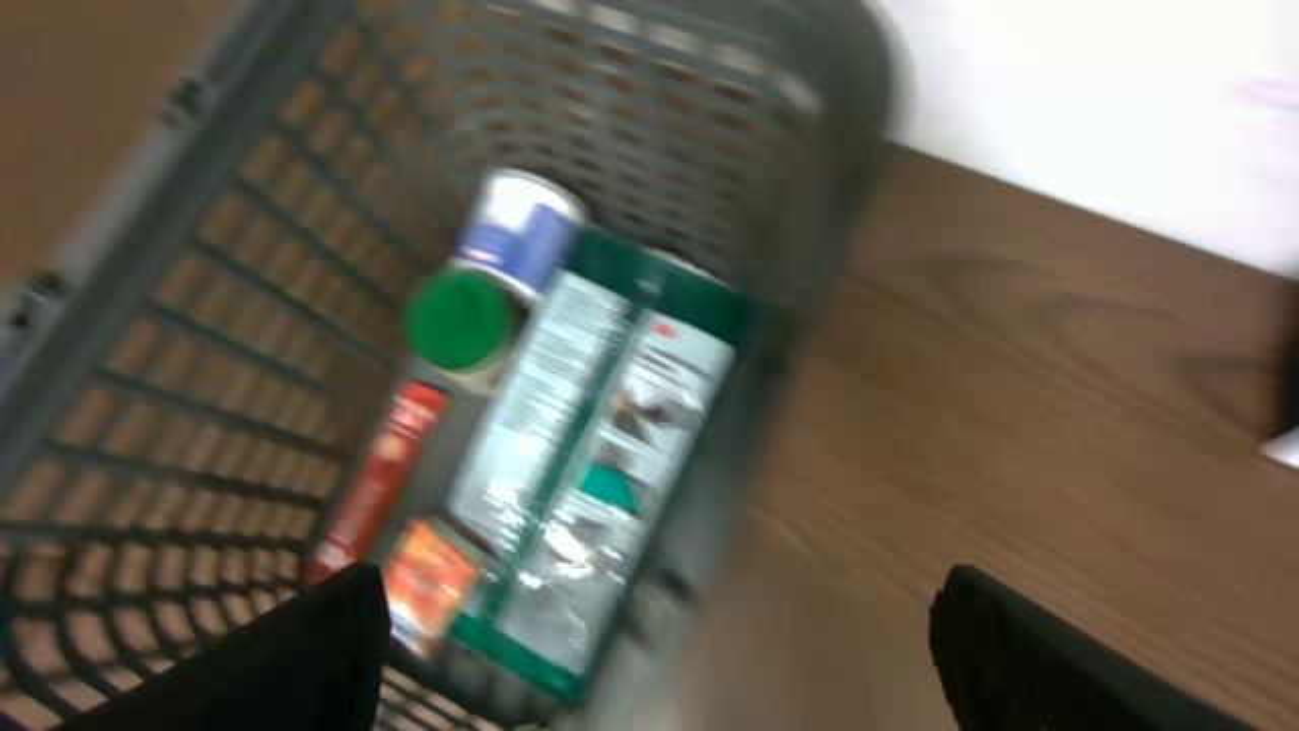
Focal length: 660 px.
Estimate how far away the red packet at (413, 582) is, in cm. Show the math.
Physical size ~ 5.3 cm
Opposite edges: (389, 568), (458, 610)
Size in the image = sqrt((458 - 389)**2 + (610 - 568)**2) = 81 px
Distance = focal length * physical size / size in the image = 660 * 5.3 / 81 = 43.2 cm
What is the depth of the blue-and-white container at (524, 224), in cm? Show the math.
Physical size ~ 7.5 cm
Opposite edges: (473, 208), (566, 257)
Size in the image = sqrt((566 - 473)**2 + (257 - 208)**2) = 105 px
Distance = focal length * physical size / size in the image = 660 * 7.5 / 105 = 47.1 cm
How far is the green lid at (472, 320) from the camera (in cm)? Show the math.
Physical size ~ 7.0 cm
Opposite edges: (406, 320), (512, 320)
Size in the image = 512 - 406 = 106 px
Distance = focal length * physical size / size in the image = 660 * 7.0 / 106 = 43.6 cm
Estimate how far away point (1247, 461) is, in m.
0.48
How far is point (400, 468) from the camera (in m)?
0.49
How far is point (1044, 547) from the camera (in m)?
0.47
